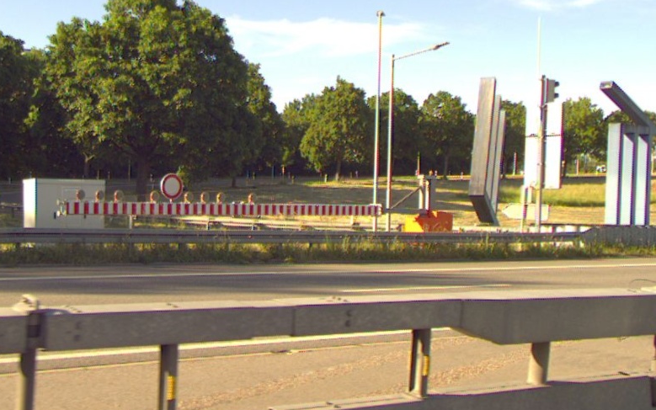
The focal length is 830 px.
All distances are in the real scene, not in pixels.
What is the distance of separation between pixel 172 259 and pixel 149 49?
103 ft

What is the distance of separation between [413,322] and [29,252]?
1309 cm

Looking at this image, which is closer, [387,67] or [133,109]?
[387,67]

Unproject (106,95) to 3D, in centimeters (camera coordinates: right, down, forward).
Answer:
(-1228, -591, 4488)

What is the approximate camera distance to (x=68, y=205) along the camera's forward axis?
17.8 meters

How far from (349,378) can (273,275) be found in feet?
26.3

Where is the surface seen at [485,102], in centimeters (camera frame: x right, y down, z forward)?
(1268, -833, 7436)

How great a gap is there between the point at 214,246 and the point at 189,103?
2811 cm

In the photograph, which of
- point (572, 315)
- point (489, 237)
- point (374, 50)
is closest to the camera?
point (572, 315)

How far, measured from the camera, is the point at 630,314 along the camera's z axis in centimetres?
562

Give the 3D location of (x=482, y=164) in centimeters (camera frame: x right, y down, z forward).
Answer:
(1222, -317, 7292)

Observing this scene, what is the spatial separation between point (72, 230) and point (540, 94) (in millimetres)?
18613

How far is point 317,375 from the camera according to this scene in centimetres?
611

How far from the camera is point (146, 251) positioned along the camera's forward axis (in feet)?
59.0

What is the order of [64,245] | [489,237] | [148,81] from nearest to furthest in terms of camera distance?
1. [64,245]
2. [489,237]
3. [148,81]

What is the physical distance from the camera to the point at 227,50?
48.1m

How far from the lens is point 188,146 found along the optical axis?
153 feet

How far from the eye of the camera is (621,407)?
5.69 metres

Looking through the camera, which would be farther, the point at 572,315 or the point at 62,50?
the point at 62,50

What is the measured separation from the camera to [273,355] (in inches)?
257

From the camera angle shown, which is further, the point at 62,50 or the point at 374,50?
the point at 62,50

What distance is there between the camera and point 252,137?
51.1 metres

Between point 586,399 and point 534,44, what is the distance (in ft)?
86.5
